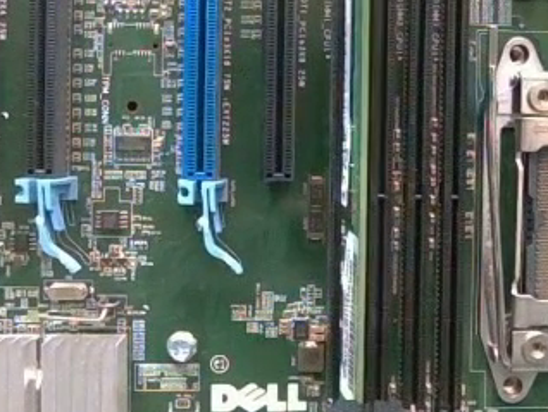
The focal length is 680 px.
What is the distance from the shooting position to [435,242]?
0.617 ft

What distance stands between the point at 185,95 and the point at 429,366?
3.96 inches

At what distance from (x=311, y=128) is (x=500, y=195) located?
0.187 feet

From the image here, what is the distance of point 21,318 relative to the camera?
0.19 m

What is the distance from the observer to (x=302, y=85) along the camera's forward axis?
0.619ft

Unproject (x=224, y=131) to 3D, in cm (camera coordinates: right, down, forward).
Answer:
(-1.3, -2.1, 19.0)

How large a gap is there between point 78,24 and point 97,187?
0.147 ft

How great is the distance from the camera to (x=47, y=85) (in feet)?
0.60

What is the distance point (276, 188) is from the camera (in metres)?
0.19

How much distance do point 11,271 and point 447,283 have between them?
0.395ft

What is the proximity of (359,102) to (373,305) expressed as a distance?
0.06 metres

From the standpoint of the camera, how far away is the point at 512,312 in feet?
0.62

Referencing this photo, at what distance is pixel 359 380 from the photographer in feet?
0.59

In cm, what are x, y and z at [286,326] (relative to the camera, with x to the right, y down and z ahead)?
(0.4, 3.4, 19.3)

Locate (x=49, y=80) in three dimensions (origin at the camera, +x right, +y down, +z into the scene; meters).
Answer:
(-0.059, -0.034, 0.184)

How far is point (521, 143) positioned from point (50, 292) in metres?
0.14

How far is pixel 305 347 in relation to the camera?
0.19 metres

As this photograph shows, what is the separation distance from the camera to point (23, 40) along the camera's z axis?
18.9cm
